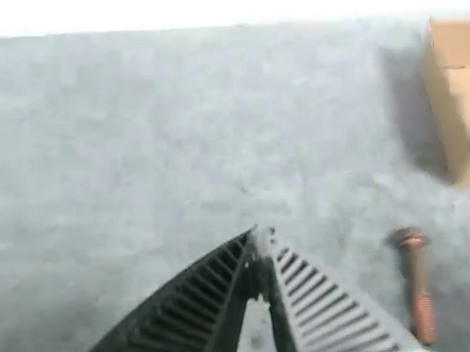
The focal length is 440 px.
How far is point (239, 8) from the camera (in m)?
0.484
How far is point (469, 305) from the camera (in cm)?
26.6
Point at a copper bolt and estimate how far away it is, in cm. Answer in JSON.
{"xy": [411, 238], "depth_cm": 29.5}
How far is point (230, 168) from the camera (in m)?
0.341
